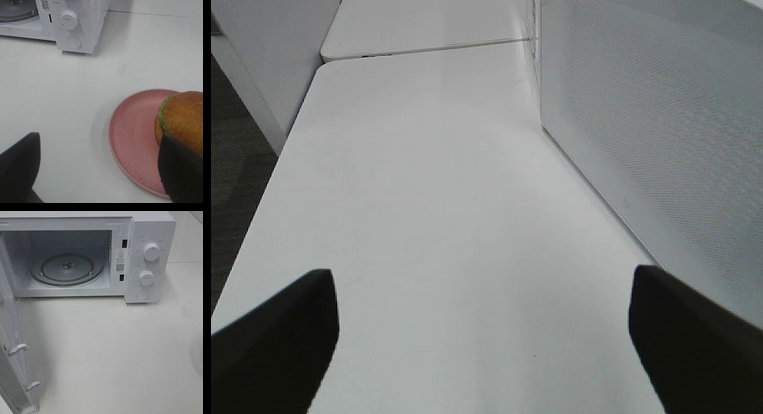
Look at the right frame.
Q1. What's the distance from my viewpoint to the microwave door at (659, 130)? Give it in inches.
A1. 12.0

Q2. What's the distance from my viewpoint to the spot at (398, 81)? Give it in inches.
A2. 22.2

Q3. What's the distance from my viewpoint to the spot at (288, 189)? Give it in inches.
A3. 17.9

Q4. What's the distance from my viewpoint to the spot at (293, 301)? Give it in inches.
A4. 4.1

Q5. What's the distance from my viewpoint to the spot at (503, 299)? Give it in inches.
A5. 13.7

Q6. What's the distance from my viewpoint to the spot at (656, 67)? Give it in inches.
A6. 11.3

